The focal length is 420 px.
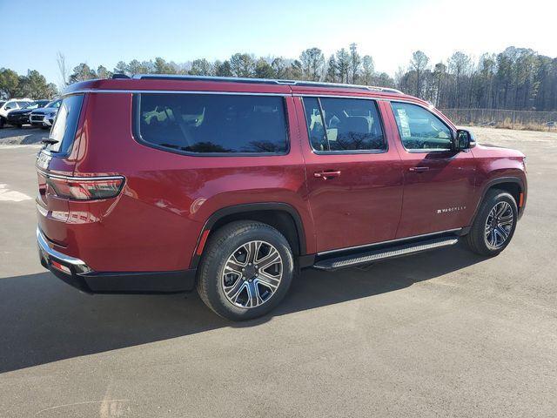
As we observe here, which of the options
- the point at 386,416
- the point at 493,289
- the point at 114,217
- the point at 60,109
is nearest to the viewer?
the point at 386,416

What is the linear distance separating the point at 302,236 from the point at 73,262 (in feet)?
6.07

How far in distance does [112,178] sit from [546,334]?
3.58 metres

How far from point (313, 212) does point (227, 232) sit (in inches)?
32.3

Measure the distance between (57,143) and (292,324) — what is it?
2.39 m

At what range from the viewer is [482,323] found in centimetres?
361

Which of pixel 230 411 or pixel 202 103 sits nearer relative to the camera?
pixel 230 411

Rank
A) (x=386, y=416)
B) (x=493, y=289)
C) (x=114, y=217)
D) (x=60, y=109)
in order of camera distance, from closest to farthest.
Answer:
1. (x=386, y=416)
2. (x=114, y=217)
3. (x=60, y=109)
4. (x=493, y=289)

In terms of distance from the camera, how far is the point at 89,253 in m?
2.98

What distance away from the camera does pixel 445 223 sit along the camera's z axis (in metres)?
4.75

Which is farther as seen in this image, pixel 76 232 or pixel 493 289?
pixel 493 289

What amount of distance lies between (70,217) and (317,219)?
1.99m

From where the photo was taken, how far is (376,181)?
13.4 ft

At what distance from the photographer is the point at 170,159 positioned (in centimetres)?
311

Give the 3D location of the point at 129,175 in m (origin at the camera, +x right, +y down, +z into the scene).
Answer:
(-1.04, -0.23, 2.96)

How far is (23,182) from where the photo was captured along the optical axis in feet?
34.4

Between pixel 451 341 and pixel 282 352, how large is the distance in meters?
1.33

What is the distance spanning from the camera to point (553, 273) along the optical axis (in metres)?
4.76

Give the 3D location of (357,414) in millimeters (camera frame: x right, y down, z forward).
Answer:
(467, 1220, 2508)

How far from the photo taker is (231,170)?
10.9ft

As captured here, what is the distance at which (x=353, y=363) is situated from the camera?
9.94 feet

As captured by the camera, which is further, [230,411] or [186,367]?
[186,367]

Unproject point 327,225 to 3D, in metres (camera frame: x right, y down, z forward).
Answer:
(0.45, 0.15, 3.89)
